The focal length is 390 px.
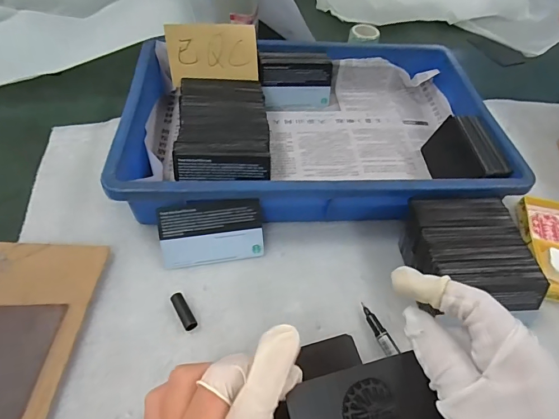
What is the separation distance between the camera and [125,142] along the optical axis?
0.347m

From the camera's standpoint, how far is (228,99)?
1.335 feet

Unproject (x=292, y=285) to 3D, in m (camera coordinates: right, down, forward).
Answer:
(0.011, 0.065, 0.330)

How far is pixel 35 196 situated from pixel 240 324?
23.2 cm

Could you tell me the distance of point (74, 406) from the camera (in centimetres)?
25.9

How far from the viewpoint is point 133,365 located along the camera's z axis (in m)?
0.278

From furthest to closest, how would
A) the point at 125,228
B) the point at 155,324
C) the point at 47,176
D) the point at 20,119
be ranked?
the point at 20,119
the point at 47,176
the point at 125,228
the point at 155,324

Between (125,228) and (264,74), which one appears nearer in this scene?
(125,228)

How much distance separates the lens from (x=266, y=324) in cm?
30.7

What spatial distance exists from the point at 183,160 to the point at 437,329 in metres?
0.249

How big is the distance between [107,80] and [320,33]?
13.42 inches

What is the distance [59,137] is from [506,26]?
70.3cm

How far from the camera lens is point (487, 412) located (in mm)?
175

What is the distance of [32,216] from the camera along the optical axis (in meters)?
0.358

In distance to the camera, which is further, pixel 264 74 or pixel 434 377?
pixel 264 74

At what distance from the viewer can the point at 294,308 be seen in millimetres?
317

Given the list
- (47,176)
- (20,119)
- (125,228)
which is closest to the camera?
(125,228)

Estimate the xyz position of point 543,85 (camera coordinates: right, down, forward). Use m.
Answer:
(0.416, -0.196, 0.592)

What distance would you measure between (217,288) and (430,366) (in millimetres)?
181

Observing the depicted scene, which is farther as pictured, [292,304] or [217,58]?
[217,58]

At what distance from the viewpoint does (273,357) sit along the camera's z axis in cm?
18.7

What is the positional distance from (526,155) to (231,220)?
1.271 ft

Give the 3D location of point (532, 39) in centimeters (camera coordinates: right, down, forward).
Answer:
(42.1, -28.3, 62.6)
